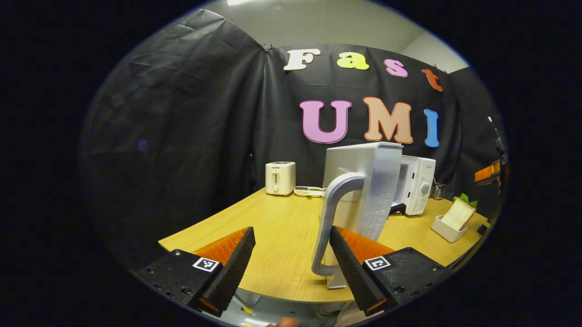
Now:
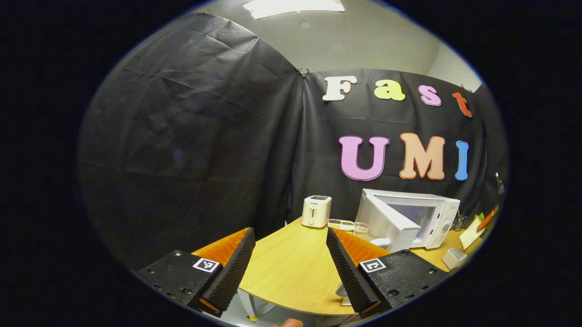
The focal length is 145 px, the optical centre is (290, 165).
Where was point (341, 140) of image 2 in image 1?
[301, 104]
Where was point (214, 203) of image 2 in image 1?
[172, 176]
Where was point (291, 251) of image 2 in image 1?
[253, 219]
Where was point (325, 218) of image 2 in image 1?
[290, 184]
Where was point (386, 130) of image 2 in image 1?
[348, 95]
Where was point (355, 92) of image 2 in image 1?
[318, 62]
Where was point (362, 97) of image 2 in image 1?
[324, 66]
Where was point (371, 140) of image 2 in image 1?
[332, 103]
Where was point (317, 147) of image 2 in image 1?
[276, 114]
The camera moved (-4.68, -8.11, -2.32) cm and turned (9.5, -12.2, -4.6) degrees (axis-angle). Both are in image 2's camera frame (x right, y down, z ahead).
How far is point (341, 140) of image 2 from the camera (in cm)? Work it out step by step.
Same point in image 1: (301, 104)
Lens distortion: too large to triangulate
Estimated depth ~ 87.4 cm
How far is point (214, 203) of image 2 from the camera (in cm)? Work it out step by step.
Same point in image 1: (172, 176)
Lens distortion: too large to triangulate
Estimated depth ~ 49.5 cm
